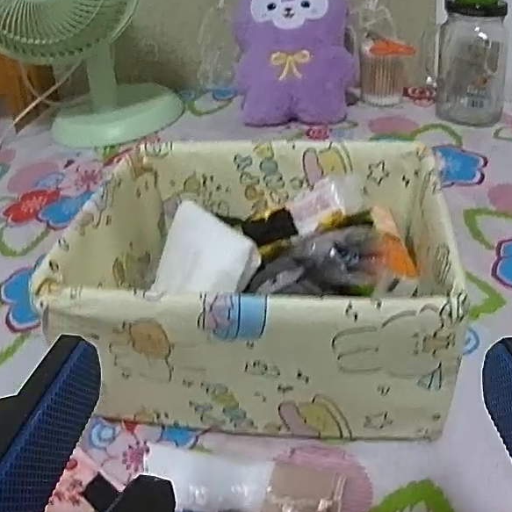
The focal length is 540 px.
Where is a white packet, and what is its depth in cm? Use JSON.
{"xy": [205, 255], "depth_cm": 27.8}
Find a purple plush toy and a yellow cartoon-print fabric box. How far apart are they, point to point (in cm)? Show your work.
Purple plush toy: pixel (289, 39), depth ≈ 58.7 cm
Yellow cartoon-print fabric box: pixel (277, 359), depth ≈ 22.2 cm
Difference across the image ≈ 24.5 cm
Depth difference = 58.7 - 22.2 = 36.5 cm
Distance = √(difference across the image² + depth difference²) = √(24.5² + 36.5²) = 44.0 cm
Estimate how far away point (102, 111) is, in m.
0.64
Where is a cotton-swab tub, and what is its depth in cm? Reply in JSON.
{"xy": [382, 69], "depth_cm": 62.8}
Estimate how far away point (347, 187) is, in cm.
29.6
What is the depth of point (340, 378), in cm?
22.5
